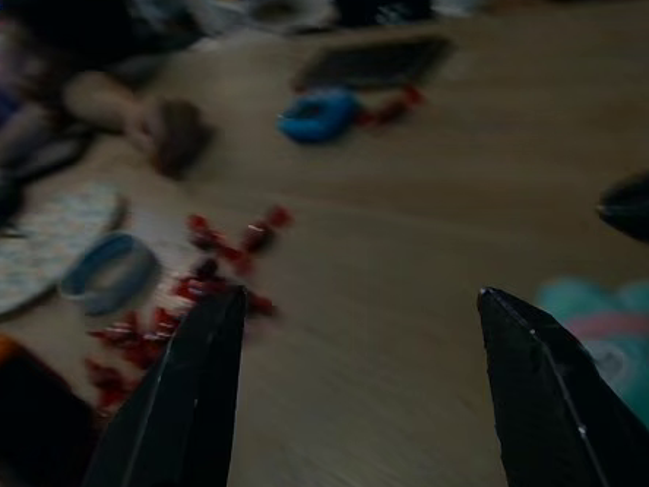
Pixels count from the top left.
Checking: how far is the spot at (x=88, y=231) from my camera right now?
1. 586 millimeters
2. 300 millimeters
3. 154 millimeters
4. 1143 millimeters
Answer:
1
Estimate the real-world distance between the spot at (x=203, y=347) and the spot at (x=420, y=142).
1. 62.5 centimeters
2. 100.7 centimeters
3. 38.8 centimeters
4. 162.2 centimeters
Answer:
3
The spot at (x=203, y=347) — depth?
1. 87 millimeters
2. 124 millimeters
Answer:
1
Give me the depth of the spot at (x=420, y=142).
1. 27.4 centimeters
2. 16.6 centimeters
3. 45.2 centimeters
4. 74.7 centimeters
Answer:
3
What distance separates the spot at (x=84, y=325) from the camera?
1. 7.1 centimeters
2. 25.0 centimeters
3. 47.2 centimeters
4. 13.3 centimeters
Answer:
3
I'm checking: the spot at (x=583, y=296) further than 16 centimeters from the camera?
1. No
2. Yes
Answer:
2
